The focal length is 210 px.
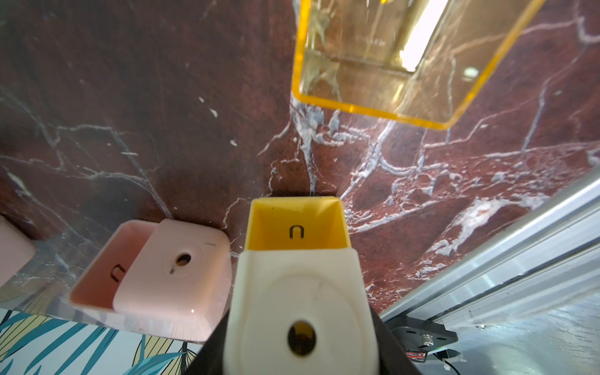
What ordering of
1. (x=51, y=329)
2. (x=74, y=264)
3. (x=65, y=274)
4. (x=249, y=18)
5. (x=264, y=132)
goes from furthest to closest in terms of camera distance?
(x=51, y=329) → (x=65, y=274) → (x=74, y=264) → (x=264, y=132) → (x=249, y=18)

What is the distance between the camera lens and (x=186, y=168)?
117 mm

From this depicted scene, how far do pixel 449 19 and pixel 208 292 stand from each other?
15.5cm

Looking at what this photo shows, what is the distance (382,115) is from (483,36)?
0.118 feet

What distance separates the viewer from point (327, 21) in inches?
2.68

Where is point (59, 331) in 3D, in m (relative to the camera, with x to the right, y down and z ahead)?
(-0.511, 0.290, 0.446)

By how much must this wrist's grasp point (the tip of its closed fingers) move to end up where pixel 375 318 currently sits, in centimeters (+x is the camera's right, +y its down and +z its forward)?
(2.8, -0.5, -1.8)

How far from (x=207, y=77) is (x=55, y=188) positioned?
0.475ft

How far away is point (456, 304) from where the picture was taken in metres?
0.190

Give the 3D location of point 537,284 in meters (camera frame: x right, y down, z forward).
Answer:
(0.172, 0.067, 0.152)

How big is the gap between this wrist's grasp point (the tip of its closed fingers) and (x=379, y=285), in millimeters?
118

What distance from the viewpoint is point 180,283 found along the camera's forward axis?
4.60 inches

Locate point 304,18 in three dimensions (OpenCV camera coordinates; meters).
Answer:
(0.002, -0.049, 0.066)

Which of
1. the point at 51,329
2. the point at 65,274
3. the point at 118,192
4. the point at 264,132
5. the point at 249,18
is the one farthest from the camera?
the point at 51,329

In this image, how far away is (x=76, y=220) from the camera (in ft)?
0.539

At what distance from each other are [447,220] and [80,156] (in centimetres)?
21.4

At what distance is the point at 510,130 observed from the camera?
0.085 meters

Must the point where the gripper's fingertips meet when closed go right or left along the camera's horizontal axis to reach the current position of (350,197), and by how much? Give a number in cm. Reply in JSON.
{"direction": "right", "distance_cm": 2.9}

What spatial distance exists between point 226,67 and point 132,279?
0.376 feet

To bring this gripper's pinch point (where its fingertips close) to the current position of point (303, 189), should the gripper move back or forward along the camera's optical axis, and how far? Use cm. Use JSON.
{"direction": "forward", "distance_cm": 2.3}

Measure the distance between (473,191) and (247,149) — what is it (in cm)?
11.7

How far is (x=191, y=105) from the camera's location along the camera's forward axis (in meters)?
0.092

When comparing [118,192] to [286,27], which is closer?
[286,27]

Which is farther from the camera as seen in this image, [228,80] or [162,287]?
[162,287]

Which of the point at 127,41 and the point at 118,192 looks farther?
the point at 118,192

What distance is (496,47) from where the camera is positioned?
68mm

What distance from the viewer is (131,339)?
0.463 metres
